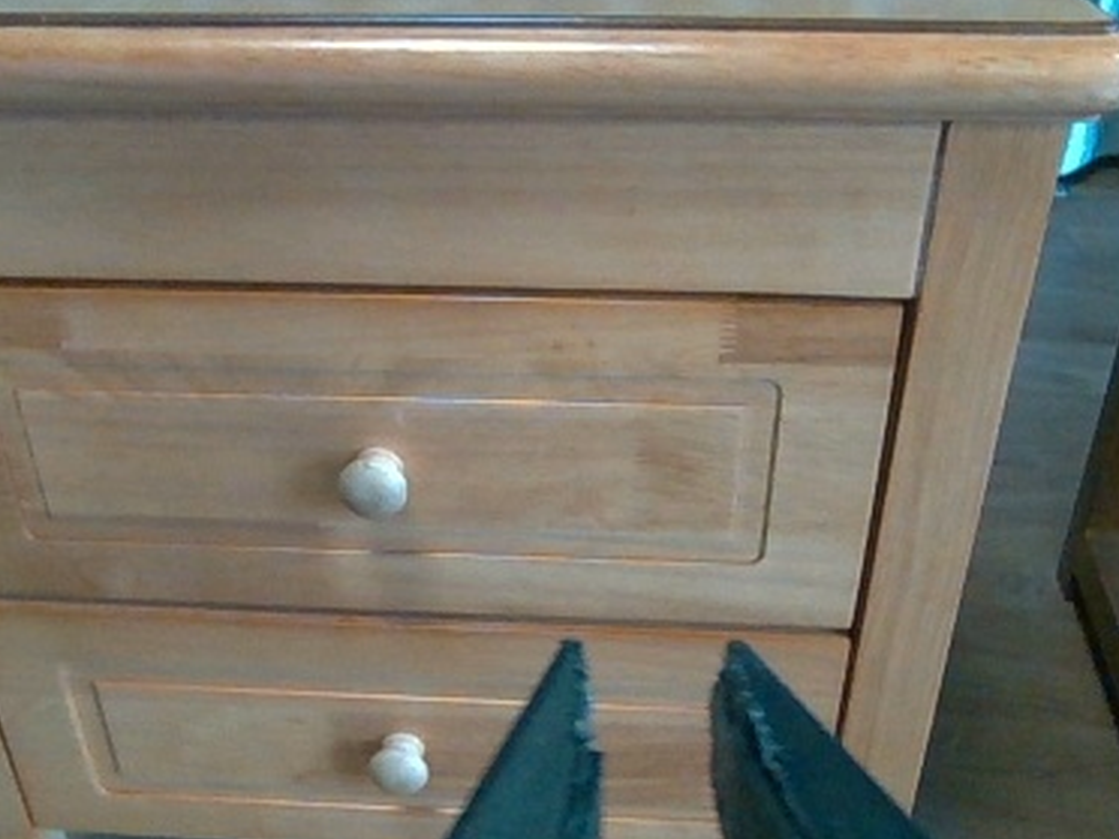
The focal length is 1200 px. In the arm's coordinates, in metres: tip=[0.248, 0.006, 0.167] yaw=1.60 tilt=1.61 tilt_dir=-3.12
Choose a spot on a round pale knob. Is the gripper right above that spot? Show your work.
Round pale knob: pixel (374, 482)
Going straight down, the gripper lands: below the image
Offset right in the image ≈ -0.068 m
Offset up in the image ≈ 0.288 m
Image right, in the arm's axes = (cos(yaw), sin(yaw)) = (cos(1.60), sin(1.60)) = (-0.029, 1.000)
Image up, in the arm's axes = (-sin(yaw), cos(yaw)) = (-1.000, -0.029)
Move = offset right × image right + offset up × image up = -0.068 × (-0.029, 1.000) + 0.288 × (-1.000, -0.029) = (-0.286, -0.076) m
Target = tip + move = (0.248, 0.006) + (-0.286, -0.076) = (-0.038, -0.070) m
Length of the move = √((-0.286)² + (-0.076)²) = 0.296 m
Lined up (within 0.02 m)? 0.296 ≥ 0.02, so no
